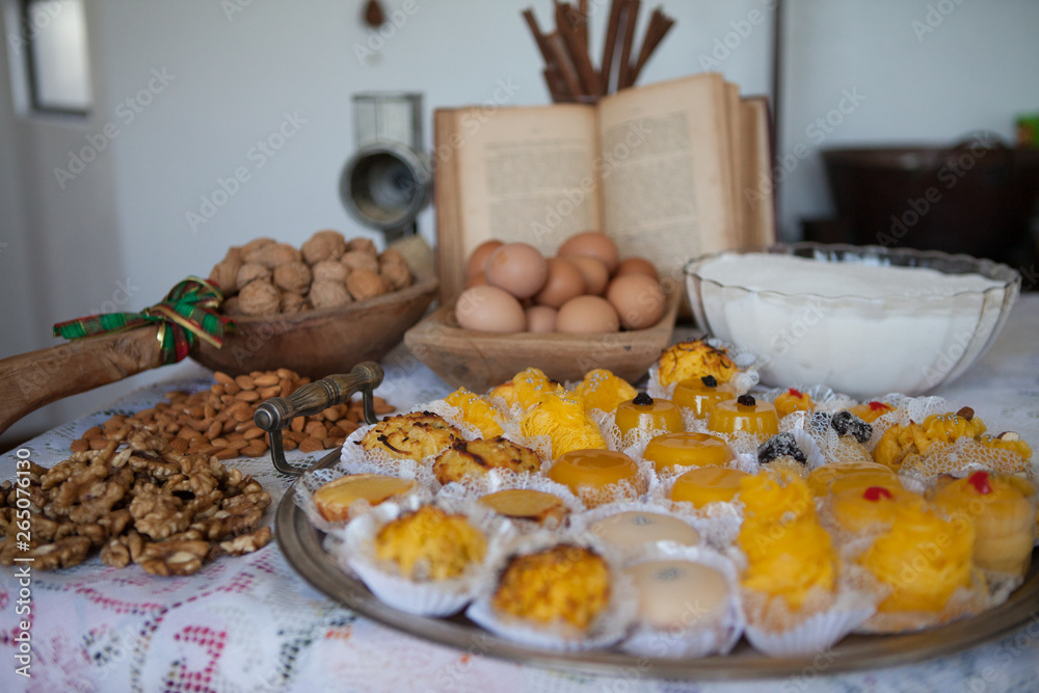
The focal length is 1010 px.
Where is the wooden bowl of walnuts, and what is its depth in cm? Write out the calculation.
Position in the image: (314, 305)
Opposite edges: (193, 351), (436, 287)
Apparent size = √((436 - 193)² + (351 - 287)²) = 251 px
Real size ≈ 17.1 cm
Depth = focal length · real size / apparent size = 1010 · 17.1 / 251 = 68.8 cm
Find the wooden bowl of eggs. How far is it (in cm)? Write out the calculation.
Position in the image: (548, 315)
Opposite edges: (404, 336), (678, 296)
Apparent size = √((678 - 404)² + (336 - 296)²) = 277 px
Real size ≈ 18.5 cm
Depth = focal length · real size / apparent size = 1010 · 18.5 / 277 = 67.5 cm
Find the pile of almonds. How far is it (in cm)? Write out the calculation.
Position in the image: (232, 418)
Opposite edges: (73, 443), (391, 408)
Apparent size = √((391 - 73)² + (443 - 408)²) = 320 px
Real size ≈ 19.1 cm
Depth = focal length · real size / apparent size = 1010 · 19.1 / 320 = 60.3 cm
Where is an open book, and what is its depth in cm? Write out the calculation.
Position in the image: (609, 174)
Opposite edges: (434, 186), (768, 161)
Apparent size = √((768 - 434)² + (186 - 161)²) = 335 px
Real size ≈ 27.7 cm
Depth = focal length · real size / apparent size = 1010 · 27.7 / 335 = 83.5 cm
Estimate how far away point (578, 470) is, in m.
0.48
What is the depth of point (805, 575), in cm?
40.5
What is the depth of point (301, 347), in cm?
66.2
